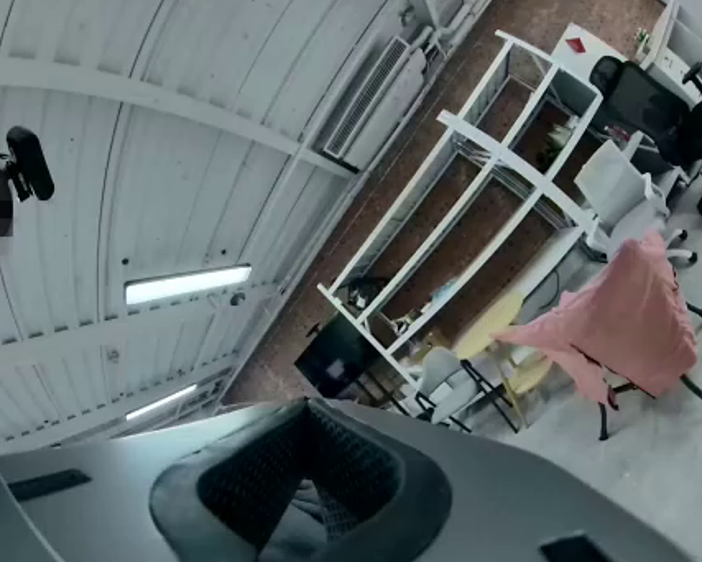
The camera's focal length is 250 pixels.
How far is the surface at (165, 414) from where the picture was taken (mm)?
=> Approximately 3720 mm.
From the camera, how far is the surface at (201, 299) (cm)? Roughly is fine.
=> It's 263 cm away.
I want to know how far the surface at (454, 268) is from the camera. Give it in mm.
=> The camera is 2667 mm from the surface at (454, 268).
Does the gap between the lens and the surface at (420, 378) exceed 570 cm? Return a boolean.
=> false
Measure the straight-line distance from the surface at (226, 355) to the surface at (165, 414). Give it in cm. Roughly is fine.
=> Best guess: 178 cm.
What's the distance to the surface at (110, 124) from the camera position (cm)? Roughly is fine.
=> The surface at (110, 124) sits about 87 cm away.
